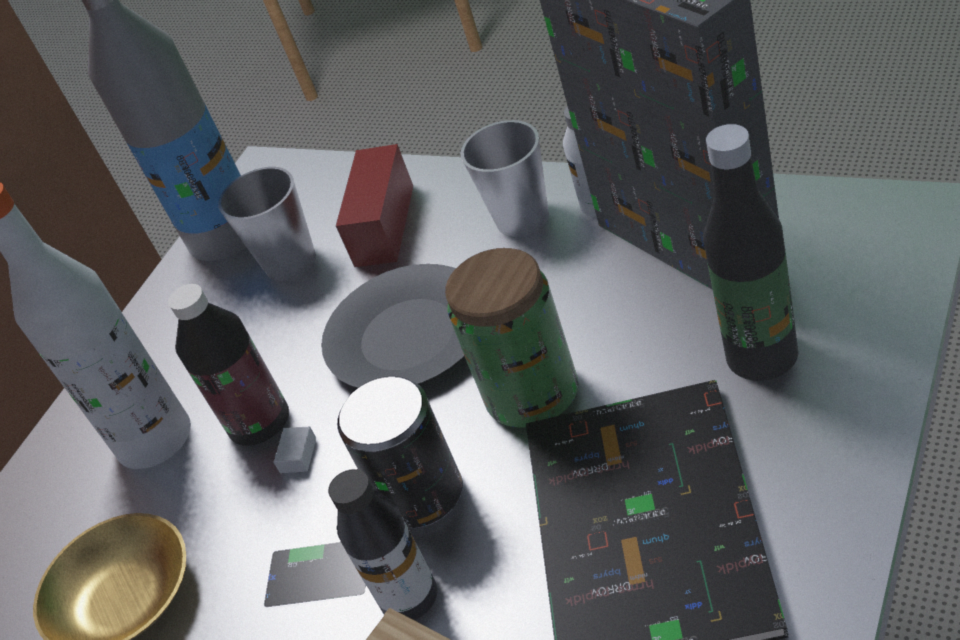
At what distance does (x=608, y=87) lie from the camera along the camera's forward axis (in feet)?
3.457

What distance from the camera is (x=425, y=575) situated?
0.955m

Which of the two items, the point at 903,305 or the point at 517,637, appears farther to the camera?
the point at 903,305

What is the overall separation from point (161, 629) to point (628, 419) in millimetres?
415

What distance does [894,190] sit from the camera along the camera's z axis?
115.6cm

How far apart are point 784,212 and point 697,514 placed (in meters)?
0.354

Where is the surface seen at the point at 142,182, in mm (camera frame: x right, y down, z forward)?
(-732, -298, 2738)

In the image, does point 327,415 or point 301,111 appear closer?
point 327,415

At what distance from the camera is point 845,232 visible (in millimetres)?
1134

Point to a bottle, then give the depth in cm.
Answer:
[227, 368], 107.7 cm

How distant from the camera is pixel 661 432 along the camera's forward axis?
101.2 centimetres

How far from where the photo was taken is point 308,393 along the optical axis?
3.841 ft

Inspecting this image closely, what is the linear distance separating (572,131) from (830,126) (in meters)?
1.228

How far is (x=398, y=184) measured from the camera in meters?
1.303

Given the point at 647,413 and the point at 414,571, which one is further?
the point at 647,413

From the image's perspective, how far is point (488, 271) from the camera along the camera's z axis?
101.1cm

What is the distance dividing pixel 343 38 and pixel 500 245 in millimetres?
1827

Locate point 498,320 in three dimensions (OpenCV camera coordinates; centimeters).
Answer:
(1.4, 0.0, 98.0)
